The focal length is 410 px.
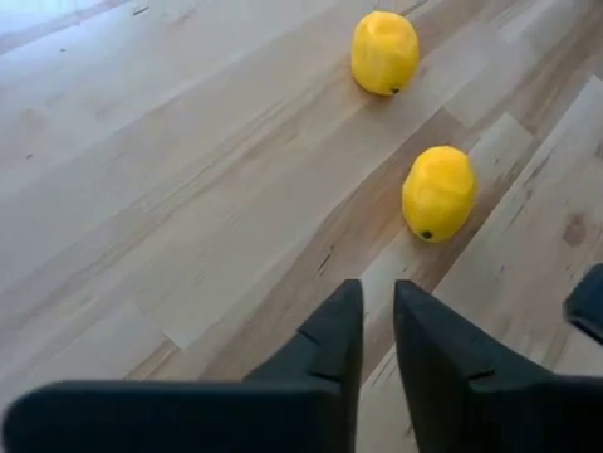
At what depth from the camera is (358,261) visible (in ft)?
0.877

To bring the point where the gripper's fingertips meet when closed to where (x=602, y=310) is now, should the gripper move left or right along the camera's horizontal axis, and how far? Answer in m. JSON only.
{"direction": "right", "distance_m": 0.066}

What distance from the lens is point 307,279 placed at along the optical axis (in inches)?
10.08

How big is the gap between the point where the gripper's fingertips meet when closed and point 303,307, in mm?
145

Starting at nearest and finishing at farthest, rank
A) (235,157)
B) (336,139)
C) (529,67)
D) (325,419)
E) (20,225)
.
(325,419)
(20,225)
(235,157)
(336,139)
(529,67)

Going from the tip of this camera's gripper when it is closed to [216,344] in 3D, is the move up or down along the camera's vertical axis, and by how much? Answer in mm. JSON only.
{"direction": "down", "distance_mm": 46}

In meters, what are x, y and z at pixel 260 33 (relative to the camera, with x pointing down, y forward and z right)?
(-0.155, 0.333, -0.032)

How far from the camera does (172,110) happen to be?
28.9 centimetres

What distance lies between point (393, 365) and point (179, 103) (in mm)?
225

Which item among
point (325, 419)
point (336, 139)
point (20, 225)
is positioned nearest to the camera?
point (325, 419)

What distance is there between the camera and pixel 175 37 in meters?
0.314

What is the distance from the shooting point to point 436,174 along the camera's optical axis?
252mm

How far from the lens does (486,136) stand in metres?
0.335

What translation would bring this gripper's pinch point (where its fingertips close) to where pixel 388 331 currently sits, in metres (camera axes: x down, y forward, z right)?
(0.046, 0.144, 0.034)

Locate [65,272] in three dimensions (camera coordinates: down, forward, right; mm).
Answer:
(25, 235, -127)

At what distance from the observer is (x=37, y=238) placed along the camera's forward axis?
0.786 ft

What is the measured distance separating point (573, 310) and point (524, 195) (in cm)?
22.9

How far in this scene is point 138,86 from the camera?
0.955 ft

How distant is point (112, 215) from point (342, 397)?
0.760ft

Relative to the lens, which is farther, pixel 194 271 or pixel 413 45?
pixel 413 45

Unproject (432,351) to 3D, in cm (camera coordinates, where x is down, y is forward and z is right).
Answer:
(2.2, 6.9, 2.3)

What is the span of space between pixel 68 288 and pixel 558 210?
352mm

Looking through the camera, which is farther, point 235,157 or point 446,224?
point 235,157

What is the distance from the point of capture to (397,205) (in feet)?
0.952

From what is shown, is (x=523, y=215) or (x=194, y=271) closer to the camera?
(x=194, y=271)

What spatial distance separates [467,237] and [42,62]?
12.38 inches

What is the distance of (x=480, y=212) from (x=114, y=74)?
11.04 inches
